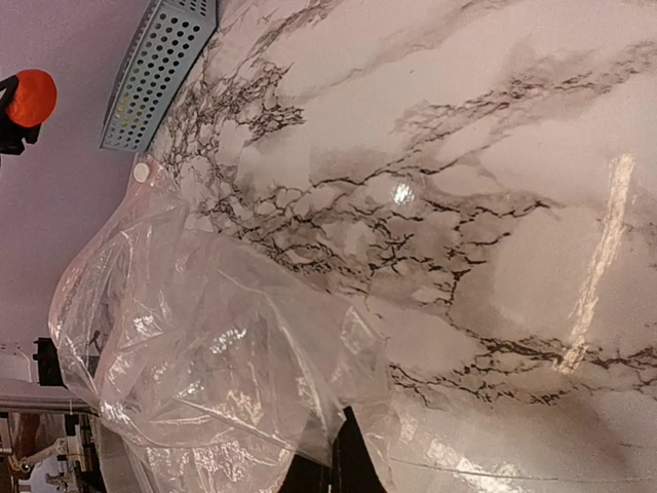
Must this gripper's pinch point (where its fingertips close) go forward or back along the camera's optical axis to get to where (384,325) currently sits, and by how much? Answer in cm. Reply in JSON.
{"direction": "forward", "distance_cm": 5.3}

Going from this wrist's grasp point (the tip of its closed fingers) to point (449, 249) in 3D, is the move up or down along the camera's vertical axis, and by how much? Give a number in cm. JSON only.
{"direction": "up", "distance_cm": 5.0}

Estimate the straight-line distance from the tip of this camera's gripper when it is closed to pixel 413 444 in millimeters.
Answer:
57

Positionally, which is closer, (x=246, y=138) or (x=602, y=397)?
(x=602, y=397)

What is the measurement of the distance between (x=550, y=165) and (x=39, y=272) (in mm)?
844

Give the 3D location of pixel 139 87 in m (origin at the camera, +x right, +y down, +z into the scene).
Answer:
(-0.252, -0.217, 0.416)

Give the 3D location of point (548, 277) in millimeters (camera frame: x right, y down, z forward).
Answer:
(75, 11, 99)

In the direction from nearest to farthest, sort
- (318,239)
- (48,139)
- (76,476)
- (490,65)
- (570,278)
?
(570,278), (490,65), (318,239), (48,139), (76,476)

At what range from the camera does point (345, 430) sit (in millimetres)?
79

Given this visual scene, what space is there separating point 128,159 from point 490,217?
2.457 ft

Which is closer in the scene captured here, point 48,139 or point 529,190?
point 529,190

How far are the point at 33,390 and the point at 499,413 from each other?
0.984 metres

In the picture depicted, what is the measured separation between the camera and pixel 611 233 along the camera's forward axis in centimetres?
8.4

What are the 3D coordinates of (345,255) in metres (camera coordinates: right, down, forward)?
(0.012, 0.005, 0.169)

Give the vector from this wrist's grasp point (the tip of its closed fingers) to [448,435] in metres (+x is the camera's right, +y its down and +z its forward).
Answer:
(0.047, 0.021, 0.021)

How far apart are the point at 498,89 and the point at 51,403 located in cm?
102.9

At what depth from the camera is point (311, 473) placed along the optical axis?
0.206ft

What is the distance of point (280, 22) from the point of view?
0.843 ft

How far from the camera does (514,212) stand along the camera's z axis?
0.111 metres

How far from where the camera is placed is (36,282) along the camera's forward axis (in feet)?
1.942

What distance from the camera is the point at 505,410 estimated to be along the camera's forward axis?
3.99 inches

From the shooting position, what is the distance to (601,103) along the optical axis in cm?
8.7

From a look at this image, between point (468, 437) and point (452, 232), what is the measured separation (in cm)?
7.8

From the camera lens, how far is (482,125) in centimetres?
12.3

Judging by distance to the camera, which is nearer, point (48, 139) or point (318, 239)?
point (318, 239)

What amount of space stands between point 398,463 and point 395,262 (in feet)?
0.286

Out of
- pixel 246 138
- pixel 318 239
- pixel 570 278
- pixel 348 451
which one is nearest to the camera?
pixel 348 451
